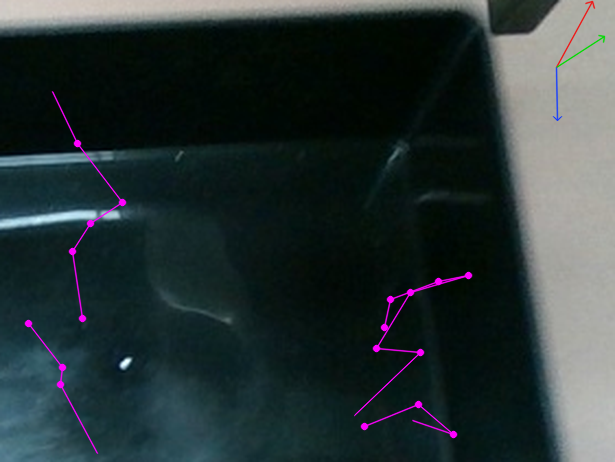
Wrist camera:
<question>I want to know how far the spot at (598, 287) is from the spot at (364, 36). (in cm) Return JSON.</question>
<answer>{"result_cm": 18.4}</answer>
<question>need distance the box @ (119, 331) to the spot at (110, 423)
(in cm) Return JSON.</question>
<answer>{"result_cm": 4.6}</answer>
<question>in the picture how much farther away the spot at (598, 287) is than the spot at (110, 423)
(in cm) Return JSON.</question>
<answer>{"result_cm": 6.7}</answer>
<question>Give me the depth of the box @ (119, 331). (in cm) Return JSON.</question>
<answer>{"result_cm": 40.8}</answer>
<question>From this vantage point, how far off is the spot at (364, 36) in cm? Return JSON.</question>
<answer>{"result_cm": 38.6}</answer>
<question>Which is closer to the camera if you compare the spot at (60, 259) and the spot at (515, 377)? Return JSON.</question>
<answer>{"result": "spot at (515, 377)"}</answer>
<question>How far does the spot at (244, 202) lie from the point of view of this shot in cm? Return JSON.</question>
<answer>{"result_cm": 44.1}</answer>
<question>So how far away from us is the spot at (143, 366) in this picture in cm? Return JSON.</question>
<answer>{"result_cm": 40.4}</answer>
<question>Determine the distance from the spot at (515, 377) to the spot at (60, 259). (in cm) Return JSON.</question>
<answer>{"result_cm": 22.2}</answer>
